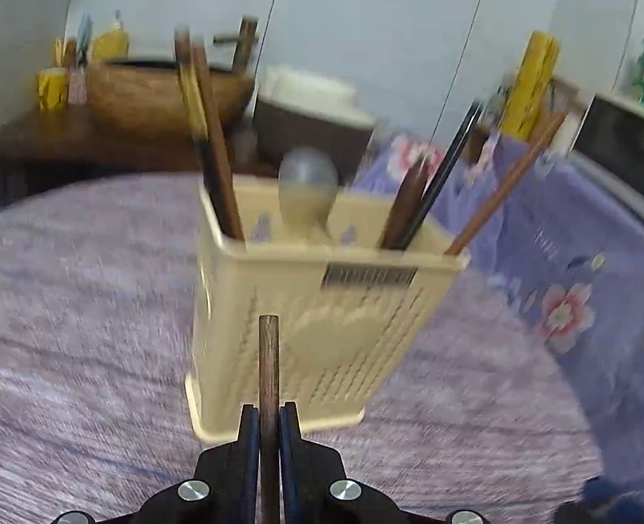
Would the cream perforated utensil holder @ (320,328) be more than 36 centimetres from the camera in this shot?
Nope.
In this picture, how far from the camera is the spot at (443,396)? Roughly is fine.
It's about 34 centimetres away.
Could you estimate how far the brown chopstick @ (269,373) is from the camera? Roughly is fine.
It's roughly 12 centimetres from the lens.
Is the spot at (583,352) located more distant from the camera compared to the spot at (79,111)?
Nope.
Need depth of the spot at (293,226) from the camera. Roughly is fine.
Around 23 centimetres.
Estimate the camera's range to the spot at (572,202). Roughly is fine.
It's about 76 centimetres away.
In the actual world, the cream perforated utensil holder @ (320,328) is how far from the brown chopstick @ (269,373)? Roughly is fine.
About 8 centimetres.
